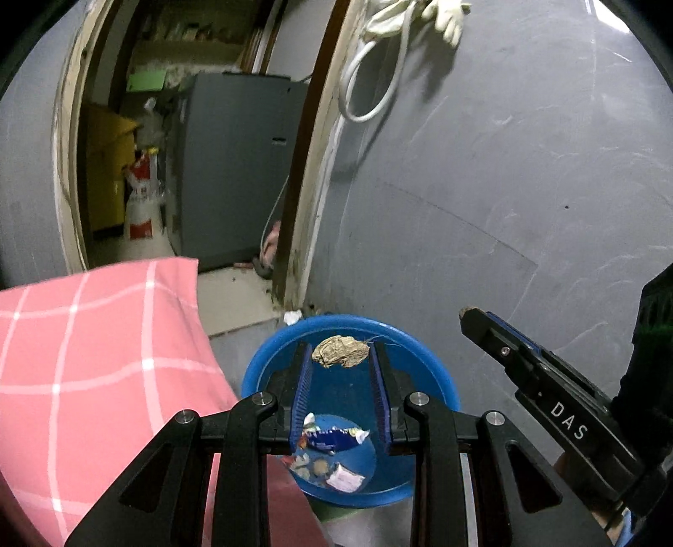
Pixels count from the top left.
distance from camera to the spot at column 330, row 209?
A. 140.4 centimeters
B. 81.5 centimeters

B

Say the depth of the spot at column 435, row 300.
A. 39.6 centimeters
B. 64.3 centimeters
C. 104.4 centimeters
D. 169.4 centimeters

B

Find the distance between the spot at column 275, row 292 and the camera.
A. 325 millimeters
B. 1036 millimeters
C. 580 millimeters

B

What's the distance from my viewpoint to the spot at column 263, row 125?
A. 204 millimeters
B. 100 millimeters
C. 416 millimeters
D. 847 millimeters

D

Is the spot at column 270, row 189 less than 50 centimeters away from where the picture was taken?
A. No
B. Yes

A

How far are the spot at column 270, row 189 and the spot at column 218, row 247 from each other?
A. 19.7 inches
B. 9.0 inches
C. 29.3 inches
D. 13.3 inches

D

